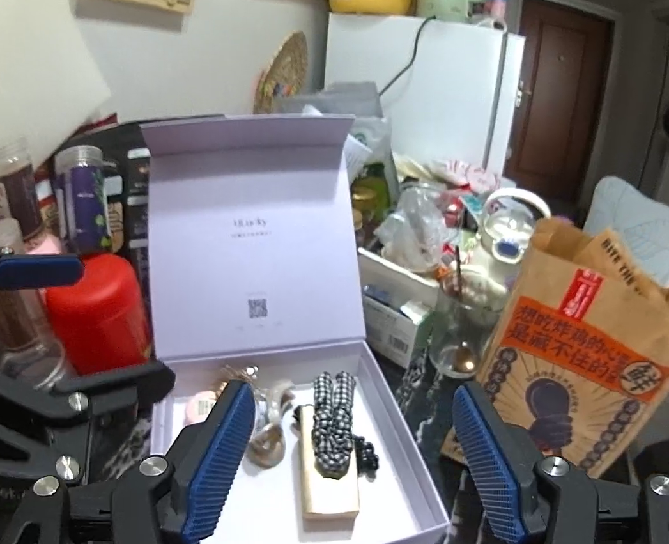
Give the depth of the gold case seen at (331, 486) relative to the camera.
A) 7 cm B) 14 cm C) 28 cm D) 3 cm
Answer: C
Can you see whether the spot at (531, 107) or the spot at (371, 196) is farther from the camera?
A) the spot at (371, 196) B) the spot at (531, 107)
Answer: B
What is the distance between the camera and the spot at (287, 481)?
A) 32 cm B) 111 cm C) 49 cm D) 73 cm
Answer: A
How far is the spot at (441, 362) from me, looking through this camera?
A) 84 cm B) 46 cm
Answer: B
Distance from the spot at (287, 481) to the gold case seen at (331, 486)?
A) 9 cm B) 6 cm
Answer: B
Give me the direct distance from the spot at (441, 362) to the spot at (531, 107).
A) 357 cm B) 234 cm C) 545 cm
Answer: A
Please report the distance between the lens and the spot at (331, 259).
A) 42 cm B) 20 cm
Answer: A
